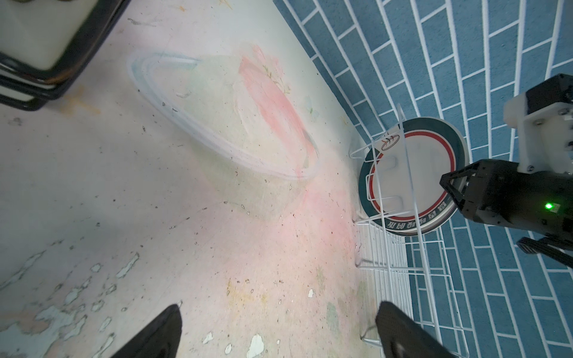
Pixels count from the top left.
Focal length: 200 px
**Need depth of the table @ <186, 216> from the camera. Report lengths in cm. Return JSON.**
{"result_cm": 16.6}

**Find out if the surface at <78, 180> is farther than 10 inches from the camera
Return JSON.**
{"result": false}

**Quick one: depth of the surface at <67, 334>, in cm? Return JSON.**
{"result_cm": 10.8}

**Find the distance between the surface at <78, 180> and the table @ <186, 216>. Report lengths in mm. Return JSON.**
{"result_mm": 69}

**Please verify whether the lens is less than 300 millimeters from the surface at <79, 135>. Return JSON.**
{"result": true}

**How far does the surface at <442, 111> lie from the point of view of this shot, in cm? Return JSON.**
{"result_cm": 47.3}

